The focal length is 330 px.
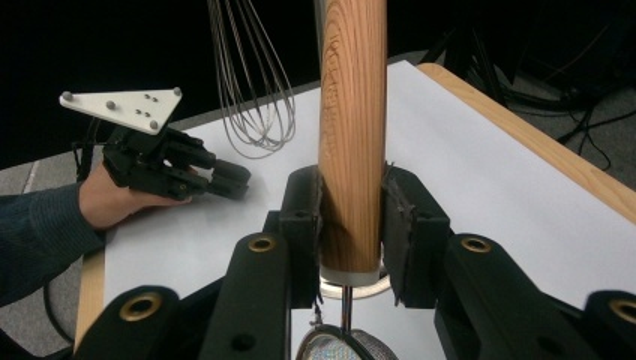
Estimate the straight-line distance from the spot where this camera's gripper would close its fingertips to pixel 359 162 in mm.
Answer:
22

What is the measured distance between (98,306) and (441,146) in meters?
0.420

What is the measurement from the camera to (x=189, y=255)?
1.113ft

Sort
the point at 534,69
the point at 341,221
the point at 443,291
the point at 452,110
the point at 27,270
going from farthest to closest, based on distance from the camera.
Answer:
1. the point at 534,69
2. the point at 452,110
3. the point at 27,270
4. the point at 341,221
5. the point at 443,291

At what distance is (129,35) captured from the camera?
1.041 m

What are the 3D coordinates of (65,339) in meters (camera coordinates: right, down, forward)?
(-0.776, 0.494, 0.997)

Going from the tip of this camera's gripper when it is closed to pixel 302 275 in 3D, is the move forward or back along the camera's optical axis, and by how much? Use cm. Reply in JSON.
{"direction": "back", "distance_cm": 3.4}

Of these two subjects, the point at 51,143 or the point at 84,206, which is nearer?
the point at 84,206

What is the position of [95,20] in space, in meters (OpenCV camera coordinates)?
(-0.672, -0.482, 0.979)

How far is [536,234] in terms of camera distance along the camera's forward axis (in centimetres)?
31.6

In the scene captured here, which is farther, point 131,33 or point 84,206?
point 131,33

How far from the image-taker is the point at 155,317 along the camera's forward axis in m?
0.055

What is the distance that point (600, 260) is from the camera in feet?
0.959

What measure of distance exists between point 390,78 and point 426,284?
1.618 ft

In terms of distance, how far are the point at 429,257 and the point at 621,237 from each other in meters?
0.347

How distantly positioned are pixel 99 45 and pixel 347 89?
48.48 inches

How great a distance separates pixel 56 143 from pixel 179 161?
3.810 feet

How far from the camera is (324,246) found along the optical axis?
99mm

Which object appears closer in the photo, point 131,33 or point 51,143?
point 131,33

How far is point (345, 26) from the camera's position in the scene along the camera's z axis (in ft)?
0.307

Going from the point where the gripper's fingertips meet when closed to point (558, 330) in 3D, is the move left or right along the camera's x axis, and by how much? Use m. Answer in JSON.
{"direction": "right", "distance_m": 0.028}

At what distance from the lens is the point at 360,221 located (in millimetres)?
95

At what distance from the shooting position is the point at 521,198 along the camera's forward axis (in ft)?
1.133

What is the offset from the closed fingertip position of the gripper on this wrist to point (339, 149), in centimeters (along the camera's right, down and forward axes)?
(-0.2, -1.5, -1.7)

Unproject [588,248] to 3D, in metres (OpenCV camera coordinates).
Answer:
(0.253, 0.064, 0.301)

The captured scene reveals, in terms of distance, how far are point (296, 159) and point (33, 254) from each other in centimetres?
29.0

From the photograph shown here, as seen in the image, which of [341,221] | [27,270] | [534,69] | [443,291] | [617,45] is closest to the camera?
[443,291]
